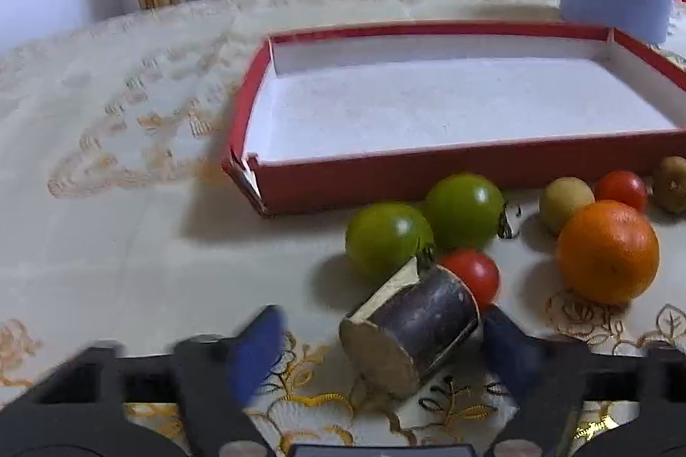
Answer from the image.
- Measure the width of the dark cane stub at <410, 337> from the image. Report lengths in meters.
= 0.031
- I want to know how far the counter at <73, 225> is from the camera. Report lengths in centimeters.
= 21.7
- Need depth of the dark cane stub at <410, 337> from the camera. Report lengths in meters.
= 0.132
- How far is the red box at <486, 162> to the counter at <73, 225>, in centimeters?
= 22.1
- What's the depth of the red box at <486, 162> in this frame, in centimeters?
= 21.6
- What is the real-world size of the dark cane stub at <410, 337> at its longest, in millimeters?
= 45
